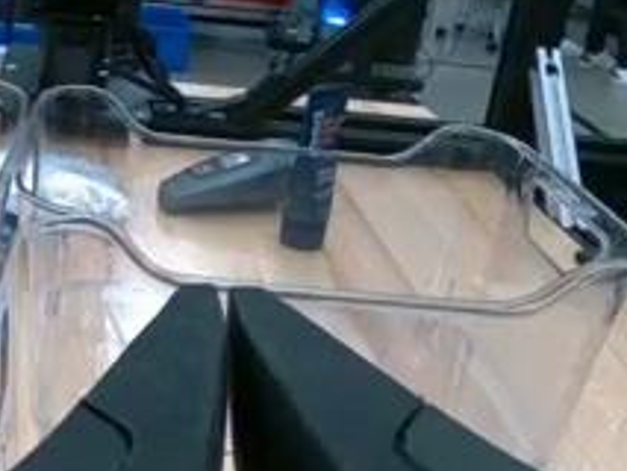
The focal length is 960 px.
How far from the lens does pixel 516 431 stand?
0.417 m

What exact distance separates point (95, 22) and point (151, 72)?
78mm

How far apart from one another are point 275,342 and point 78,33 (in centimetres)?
64.8

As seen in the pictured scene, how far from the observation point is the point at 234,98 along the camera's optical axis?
0.776 m

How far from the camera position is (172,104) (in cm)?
76.6

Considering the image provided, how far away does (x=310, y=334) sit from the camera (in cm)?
9.2

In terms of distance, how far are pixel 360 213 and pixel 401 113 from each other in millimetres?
218

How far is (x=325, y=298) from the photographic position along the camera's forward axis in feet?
1.174

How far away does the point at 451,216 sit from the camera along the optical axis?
2.331 ft

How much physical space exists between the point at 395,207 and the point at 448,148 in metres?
0.140

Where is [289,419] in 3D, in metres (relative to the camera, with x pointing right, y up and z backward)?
(-0.002, -0.015, -0.081)

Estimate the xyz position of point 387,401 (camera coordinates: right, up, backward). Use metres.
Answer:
(0.005, -0.013, -0.079)

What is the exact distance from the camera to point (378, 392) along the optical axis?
8.0 cm

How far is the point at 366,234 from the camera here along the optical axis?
65.2 cm

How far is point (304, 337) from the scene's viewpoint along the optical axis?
0.300 feet

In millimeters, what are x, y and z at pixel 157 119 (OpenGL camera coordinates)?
(-124, 92, -744)

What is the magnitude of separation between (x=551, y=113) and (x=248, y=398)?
709 mm
